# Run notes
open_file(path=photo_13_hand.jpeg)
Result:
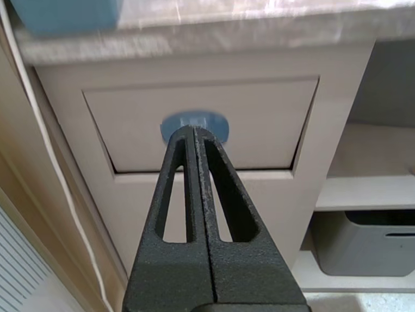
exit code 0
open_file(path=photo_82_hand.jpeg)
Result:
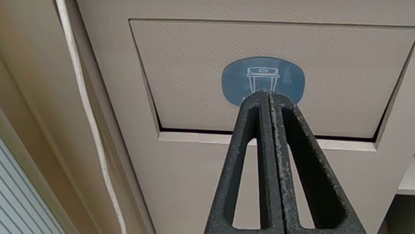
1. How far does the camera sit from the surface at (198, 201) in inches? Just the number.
28.0
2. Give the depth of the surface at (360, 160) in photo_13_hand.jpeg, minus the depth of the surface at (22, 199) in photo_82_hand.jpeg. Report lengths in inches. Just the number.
9.7
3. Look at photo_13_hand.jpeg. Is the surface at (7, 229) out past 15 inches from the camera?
yes
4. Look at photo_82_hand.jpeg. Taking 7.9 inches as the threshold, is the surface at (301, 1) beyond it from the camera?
yes
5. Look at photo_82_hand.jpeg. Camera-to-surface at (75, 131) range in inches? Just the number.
20.6
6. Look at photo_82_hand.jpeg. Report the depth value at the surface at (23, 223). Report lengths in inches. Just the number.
20.6
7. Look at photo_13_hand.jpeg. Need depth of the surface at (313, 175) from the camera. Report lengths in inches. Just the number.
23.4
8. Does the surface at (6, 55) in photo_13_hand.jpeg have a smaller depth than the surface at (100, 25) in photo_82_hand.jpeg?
yes
